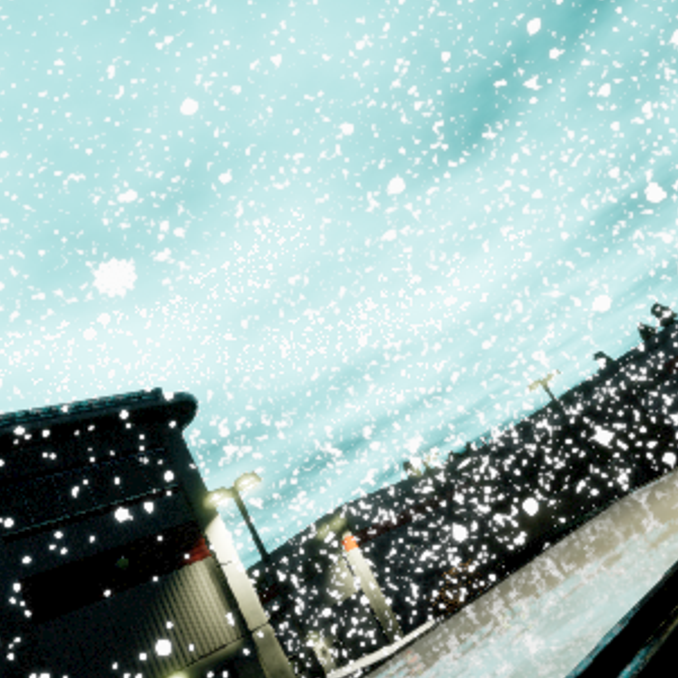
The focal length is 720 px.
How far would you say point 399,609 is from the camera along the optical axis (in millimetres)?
56771

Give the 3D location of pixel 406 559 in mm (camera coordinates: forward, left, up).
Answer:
(60677, -5375, -18262)

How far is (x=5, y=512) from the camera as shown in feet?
74.4

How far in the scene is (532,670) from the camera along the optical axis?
246 cm

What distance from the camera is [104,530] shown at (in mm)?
24376

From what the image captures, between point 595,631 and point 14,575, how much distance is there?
22.7 meters

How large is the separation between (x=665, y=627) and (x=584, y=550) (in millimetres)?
2871

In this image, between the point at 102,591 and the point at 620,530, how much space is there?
2151 centimetres

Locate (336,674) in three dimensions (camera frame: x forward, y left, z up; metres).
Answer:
(55.42, 0.39, -25.52)

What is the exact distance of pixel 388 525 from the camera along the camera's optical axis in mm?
61649

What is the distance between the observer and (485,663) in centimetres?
303

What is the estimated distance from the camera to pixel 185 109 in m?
3.89

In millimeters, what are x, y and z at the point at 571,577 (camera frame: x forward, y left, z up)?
(4188, -1294, -1343)

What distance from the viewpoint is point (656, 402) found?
63983mm

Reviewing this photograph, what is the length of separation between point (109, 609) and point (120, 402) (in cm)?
729

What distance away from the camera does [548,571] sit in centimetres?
517
